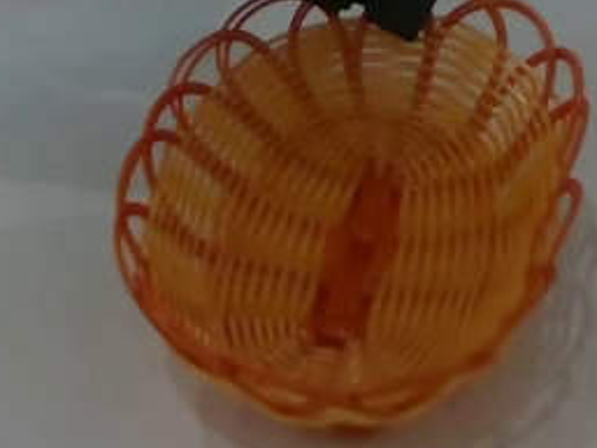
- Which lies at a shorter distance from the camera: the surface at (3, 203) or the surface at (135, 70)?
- The surface at (3, 203).
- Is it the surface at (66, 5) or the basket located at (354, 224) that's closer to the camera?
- The basket located at (354, 224).
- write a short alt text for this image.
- an orange woven basket with a looped rim on a pale surface, with a black object at its top edge.
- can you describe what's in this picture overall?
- a woven basket in yellow-orange with a looped, red-orange rim sits on a plain, pale surface. it looks empty, with a darker red-orange strip across the bottom. a bit of something black, probably the gripper, pokes in at the top edge, and the image is a little blurry.
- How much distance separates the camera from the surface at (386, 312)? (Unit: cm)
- 40 centimetres.
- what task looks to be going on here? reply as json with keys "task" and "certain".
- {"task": "possibly reaching for or handling the woven basket by its rim", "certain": false}
